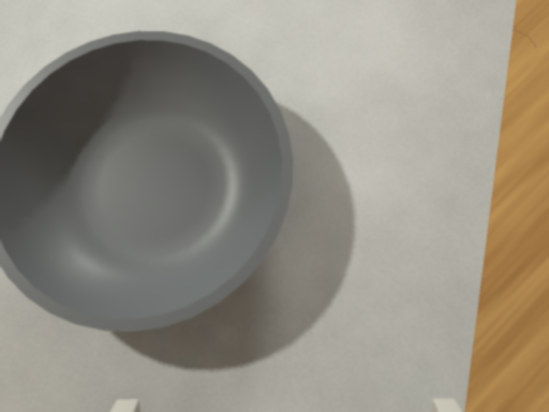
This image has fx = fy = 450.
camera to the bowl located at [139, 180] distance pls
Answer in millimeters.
136 mm

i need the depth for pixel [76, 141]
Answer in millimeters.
137 mm

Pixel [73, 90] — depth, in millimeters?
133 mm

